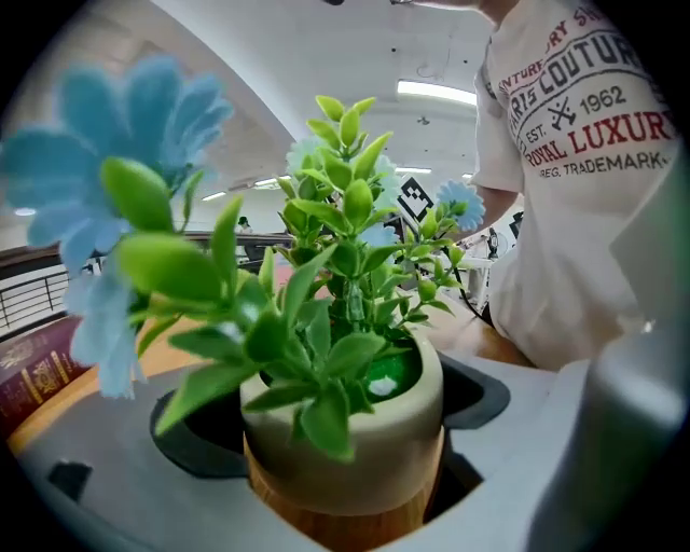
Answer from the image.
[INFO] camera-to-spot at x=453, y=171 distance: 3.79 metres
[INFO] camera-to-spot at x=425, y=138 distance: 2.87 metres
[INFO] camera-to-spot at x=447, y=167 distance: 3.72 metres
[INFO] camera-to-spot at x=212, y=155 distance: 2.61 metres
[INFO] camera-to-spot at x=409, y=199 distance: 0.19 metres
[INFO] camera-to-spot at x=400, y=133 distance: 2.80 metres
